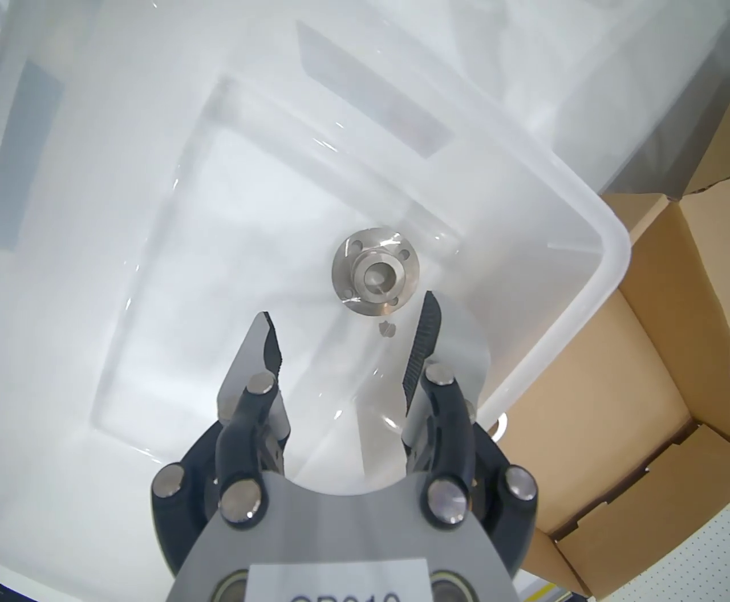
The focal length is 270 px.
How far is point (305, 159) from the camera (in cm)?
16.3
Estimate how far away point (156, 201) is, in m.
0.164
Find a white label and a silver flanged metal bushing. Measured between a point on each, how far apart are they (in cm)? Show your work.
White label: pixel (384, 580), depth ≈ 4.5 cm
Silver flanged metal bushing: pixel (376, 264), depth ≈ 17.4 cm
Difference across the image ≈ 6.9 cm
Depth difference = 17.4 − 4.5 = 12.9 cm
Distance = √(difference across the image² + depth difference²) = √(6.9² + 12.9²) = 14.6 cm
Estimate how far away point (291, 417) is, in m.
0.223
